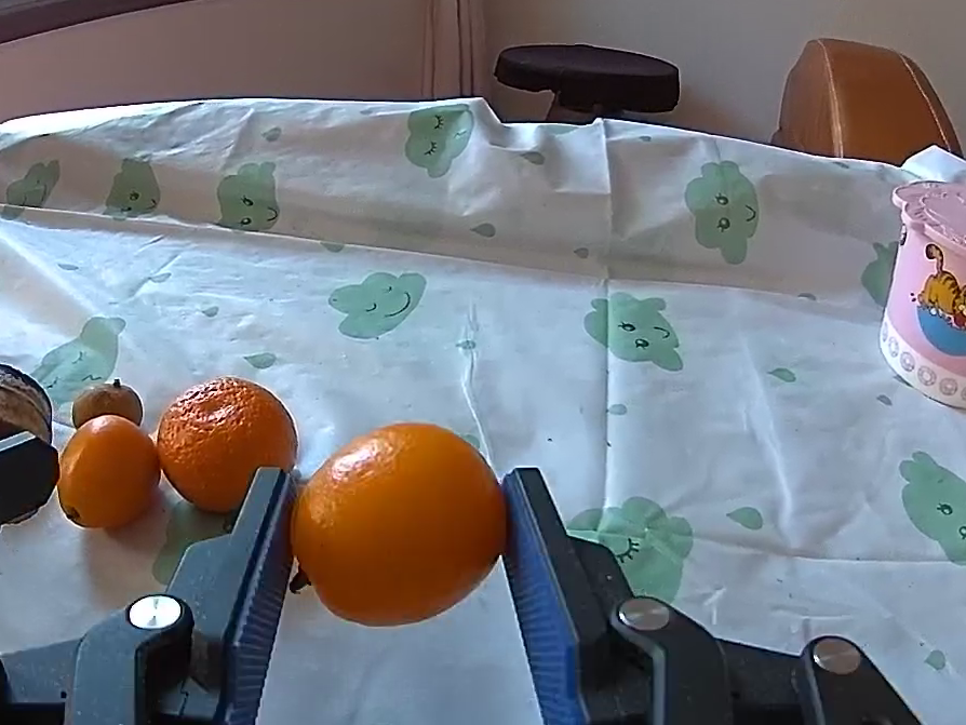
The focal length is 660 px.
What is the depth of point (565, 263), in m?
0.349
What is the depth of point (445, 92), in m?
2.283
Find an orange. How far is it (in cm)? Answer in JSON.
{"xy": [399, 523], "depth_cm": 10.2}
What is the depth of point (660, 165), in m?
0.354
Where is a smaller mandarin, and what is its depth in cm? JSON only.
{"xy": [111, 469], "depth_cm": 19.1}
